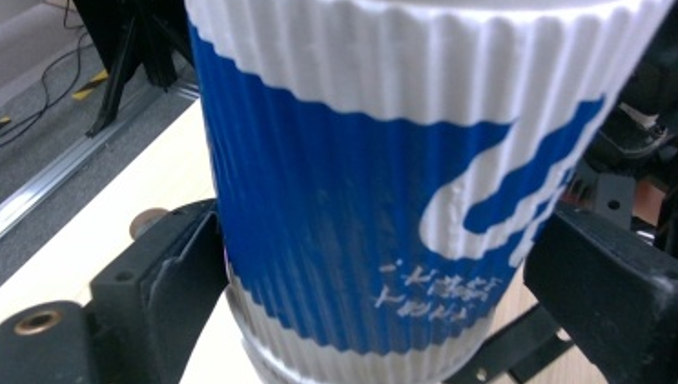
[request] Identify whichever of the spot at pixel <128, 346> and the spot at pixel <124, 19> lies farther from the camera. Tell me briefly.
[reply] The spot at pixel <124, 19>, it's more distant.
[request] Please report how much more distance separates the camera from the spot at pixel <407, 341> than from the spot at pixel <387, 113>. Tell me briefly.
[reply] About 2.4 cm.
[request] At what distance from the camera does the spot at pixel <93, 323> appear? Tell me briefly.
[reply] About 6.4 cm from the camera.
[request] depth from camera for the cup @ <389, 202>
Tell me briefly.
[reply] It's about 5.4 cm away.
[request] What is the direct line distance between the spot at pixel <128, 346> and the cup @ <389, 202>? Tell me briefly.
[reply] It comes to 5.1 cm.
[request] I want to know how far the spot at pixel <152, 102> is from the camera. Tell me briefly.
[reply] Its depth is about 153.2 cm.
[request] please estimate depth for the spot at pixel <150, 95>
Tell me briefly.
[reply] It's about 155.9 cm away.
